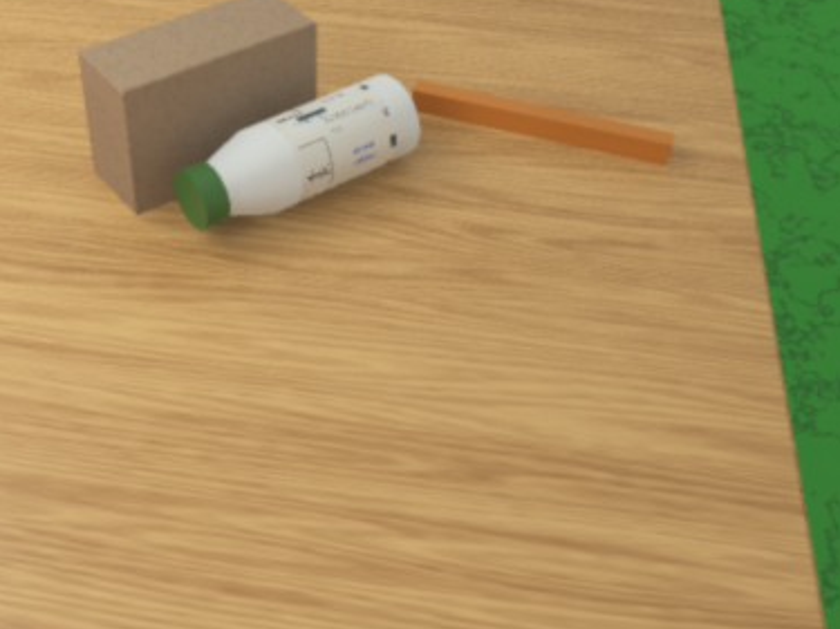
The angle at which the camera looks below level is 44°.
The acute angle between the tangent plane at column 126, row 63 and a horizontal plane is 0°.
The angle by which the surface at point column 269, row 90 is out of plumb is 0°.
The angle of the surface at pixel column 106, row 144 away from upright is 0°.
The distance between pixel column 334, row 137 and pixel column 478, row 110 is 4 inches.
